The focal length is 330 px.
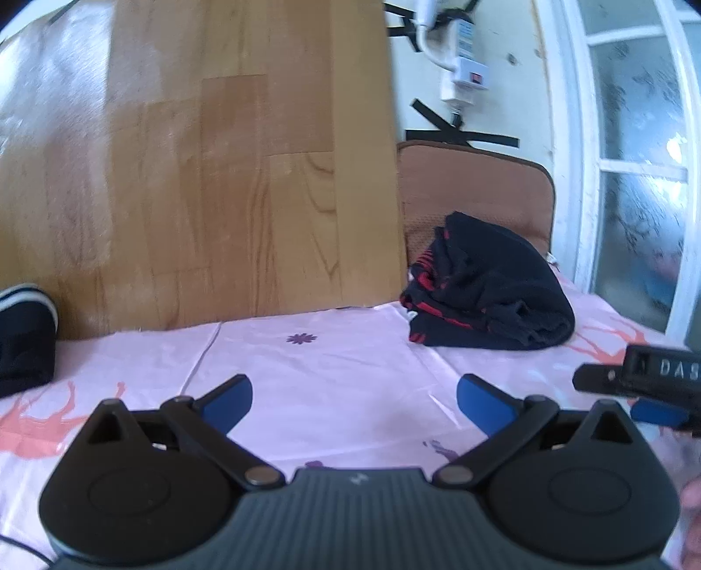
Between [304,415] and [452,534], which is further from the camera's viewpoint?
[304,415]

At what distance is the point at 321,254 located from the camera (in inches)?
17.74

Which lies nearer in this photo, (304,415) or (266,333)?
(304,415)

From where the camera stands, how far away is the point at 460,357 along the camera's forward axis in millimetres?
307

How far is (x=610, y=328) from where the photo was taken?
1.103 feet

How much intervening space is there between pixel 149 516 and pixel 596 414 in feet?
0.359

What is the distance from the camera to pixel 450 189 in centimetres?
47.0

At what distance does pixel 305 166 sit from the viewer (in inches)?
16.20

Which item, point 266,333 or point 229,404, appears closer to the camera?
point 229,404

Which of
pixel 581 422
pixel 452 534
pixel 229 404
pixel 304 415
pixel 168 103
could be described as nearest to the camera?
pixel 452 534

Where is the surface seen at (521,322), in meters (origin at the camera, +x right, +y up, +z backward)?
(0.160, -0.023, -0.284)

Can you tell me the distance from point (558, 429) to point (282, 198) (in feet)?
1.359

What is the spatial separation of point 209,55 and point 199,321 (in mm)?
390

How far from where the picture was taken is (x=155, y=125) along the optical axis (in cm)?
33.2

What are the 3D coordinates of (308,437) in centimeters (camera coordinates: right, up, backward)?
(-3.4, -9.8, -21.1)

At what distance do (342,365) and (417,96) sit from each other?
41.3 cm

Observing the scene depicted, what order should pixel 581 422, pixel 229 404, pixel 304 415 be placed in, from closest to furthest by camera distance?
pixel 581 422 < pixel 229 404 < pixel 304 415

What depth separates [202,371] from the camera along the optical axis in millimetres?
294

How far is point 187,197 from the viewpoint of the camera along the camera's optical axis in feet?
1.242

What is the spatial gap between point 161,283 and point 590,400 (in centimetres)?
52.2

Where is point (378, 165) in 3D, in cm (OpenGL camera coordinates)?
(3.2, 19.1, -43.6)

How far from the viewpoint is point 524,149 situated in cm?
49.9

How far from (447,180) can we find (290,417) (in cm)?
40.7
